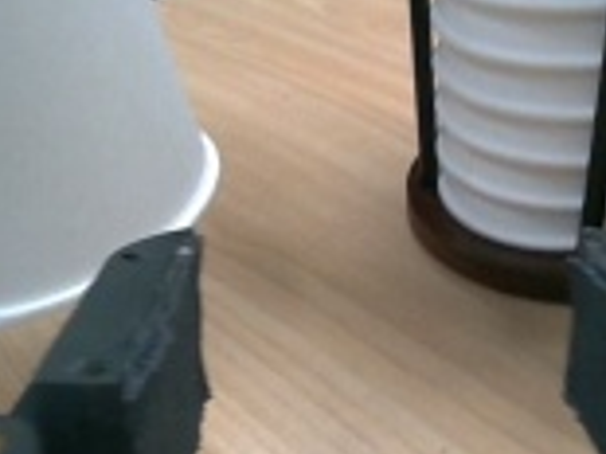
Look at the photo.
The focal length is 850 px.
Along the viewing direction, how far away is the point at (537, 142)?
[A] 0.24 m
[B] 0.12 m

[A] 0.24 m

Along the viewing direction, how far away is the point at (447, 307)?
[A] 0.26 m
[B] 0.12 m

[A] 0.26 m

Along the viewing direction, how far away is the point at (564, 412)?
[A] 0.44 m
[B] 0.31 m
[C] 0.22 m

[C] 0.22 m

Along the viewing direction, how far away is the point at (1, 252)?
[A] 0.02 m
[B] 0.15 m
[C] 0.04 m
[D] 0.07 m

[B] 0.15 m

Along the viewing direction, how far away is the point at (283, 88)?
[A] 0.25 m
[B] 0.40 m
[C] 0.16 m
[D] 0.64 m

[B] 0.40 m

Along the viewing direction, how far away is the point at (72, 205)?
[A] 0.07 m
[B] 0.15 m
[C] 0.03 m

[B] 0.15 m

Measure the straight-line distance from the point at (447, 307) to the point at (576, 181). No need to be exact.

0.05 m.

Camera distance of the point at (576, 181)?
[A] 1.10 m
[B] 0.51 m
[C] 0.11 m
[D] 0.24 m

[D] 0.24 m

